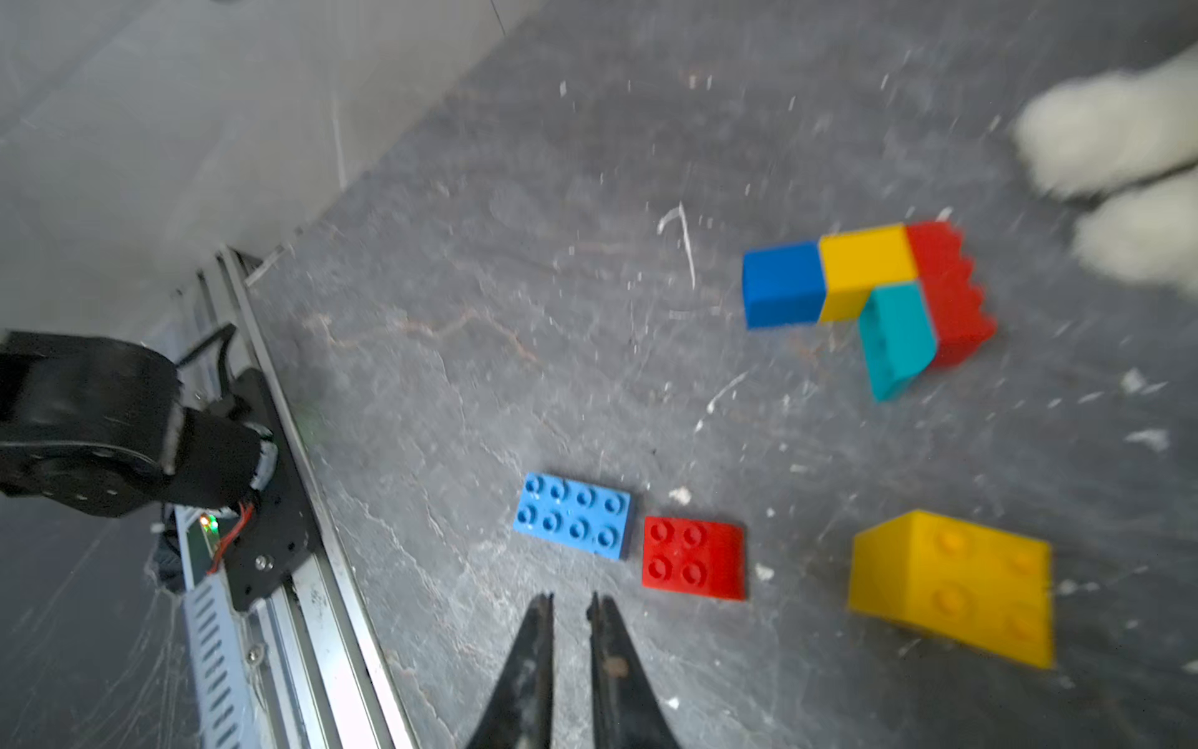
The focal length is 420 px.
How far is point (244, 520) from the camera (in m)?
0.312
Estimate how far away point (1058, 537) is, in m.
0.177
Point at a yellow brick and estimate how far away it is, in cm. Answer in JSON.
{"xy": [946, 575], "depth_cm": 12.5}
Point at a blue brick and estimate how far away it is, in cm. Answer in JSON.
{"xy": [571, 513], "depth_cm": 23.1}
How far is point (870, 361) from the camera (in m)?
0.222
